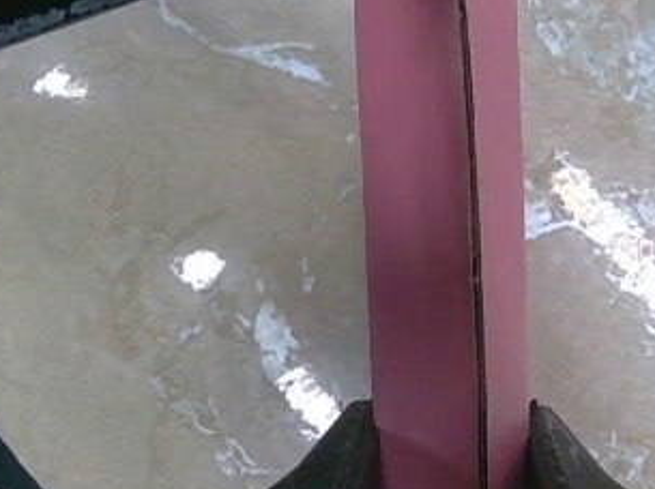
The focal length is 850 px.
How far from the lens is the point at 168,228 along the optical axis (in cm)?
22.6

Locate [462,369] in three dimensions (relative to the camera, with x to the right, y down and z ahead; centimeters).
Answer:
(2.0, 1.9, 12.4)

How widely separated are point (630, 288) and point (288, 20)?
0.360 ft

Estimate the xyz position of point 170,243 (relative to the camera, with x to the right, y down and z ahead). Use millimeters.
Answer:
(-39, 0, 226)

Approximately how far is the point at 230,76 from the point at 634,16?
0.103 metres

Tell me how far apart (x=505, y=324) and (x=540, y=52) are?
0.106 metres

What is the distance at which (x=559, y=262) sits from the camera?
0.208 m

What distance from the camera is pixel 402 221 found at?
0.428ft

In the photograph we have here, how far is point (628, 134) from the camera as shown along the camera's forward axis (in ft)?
0.677

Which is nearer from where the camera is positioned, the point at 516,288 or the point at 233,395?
the point at 516,288

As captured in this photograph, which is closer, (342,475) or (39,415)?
(342,475)

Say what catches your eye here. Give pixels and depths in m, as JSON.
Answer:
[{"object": "box", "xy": [426, 183], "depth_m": 0.130}]

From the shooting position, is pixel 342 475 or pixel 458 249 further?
pixel 458 249

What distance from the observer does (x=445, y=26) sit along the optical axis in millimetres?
130

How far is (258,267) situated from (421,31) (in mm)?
103

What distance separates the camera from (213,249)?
22.4 centimetres

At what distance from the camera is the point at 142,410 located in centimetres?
22.5

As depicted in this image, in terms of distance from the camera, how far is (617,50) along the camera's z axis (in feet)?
0.682
